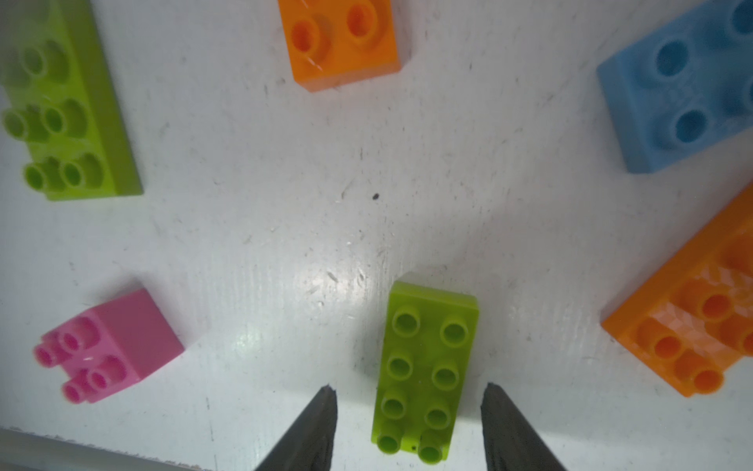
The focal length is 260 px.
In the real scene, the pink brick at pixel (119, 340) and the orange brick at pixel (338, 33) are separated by 5 in, point to point.
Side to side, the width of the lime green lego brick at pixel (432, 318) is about 1 in.
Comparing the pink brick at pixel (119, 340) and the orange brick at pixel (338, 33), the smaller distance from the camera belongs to the orange brick.
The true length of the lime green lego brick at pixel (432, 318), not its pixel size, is 2 in.
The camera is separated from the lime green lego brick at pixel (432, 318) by 3 in.
